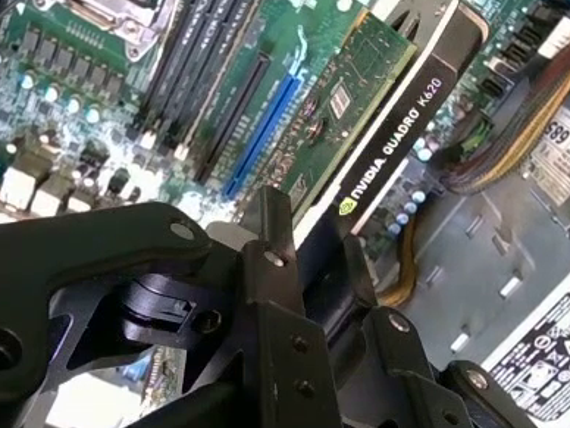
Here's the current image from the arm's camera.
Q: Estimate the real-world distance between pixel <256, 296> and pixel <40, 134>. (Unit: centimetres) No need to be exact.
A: Estimated: 31 centimetres.
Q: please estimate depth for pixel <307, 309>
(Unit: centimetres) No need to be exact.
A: That's 15 centimetres.
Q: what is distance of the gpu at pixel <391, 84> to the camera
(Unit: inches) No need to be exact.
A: The camera is 5 inches from the gpu at pixel <391, 84>.
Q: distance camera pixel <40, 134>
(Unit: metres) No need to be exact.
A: I'd estimate 0.37 metres.
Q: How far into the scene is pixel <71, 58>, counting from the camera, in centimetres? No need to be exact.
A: Depth: 34 centimetres.
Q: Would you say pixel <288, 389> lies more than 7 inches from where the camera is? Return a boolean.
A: false
